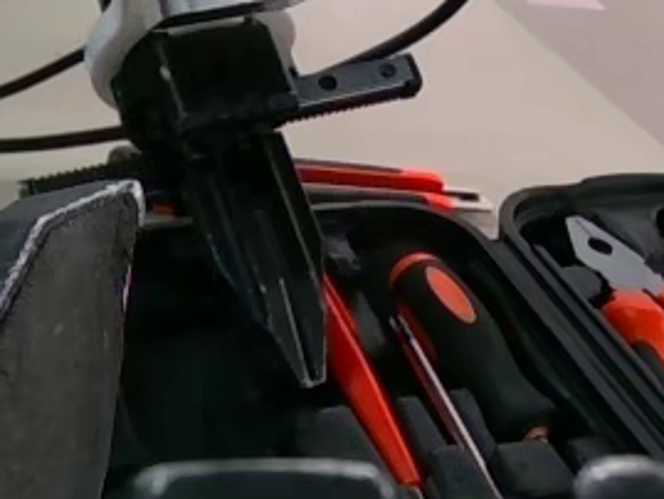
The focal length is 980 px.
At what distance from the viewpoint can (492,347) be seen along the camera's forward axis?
0.953 feet

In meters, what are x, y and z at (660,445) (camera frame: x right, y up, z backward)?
(0.088, -0.052, -0.259)

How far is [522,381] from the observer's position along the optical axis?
282mm

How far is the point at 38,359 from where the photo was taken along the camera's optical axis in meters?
0.074

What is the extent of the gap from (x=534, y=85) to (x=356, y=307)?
27.5 centimetres

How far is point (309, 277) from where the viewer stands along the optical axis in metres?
0.269

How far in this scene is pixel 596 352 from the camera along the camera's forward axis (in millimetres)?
291

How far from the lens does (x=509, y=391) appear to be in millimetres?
275

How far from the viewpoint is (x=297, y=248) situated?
10.56 inches

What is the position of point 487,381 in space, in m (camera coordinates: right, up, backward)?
(0.045, -0.037, -0.280)

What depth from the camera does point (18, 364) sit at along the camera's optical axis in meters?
0.070

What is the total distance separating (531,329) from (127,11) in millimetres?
152

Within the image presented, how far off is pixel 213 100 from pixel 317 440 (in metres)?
0.091

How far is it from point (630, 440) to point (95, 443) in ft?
0.670

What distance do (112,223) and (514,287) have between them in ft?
0.749

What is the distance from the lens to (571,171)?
1.484ft

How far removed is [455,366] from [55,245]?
0.714ft

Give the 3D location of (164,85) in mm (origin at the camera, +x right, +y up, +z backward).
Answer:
(-43, 43, -249)
